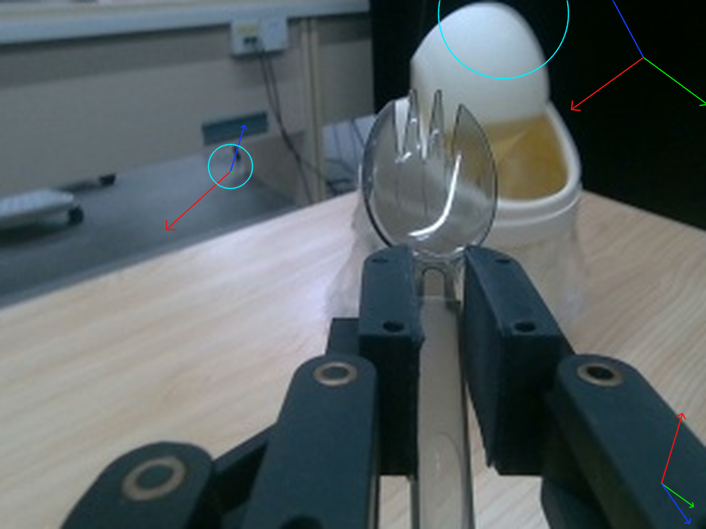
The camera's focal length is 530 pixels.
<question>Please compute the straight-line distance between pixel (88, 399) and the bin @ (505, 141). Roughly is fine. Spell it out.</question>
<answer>Thirty-one centimetres.</answer>
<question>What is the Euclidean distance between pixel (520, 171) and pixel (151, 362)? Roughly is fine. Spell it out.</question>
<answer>Twenty-nine centimetres.</answer>
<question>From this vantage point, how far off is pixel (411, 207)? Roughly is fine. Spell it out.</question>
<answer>Fourteen centimetres.</answer>
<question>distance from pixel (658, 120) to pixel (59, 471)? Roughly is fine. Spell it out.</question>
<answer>Ninety-three centimetres.</answer>
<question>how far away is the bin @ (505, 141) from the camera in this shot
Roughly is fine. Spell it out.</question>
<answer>Thirty-one centimetres.</answer>
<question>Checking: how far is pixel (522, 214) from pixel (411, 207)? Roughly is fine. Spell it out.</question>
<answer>Fifteen centimetres.</answer>
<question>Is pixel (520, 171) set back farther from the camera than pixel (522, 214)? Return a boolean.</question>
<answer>True</answer>
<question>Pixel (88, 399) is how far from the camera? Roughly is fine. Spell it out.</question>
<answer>Thirty-five centimetres.</answer>
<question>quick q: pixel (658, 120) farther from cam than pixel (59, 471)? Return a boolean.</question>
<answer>True</answer>
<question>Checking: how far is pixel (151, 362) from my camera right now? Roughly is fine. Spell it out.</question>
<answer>Thirty-eight centimetres.</answer>
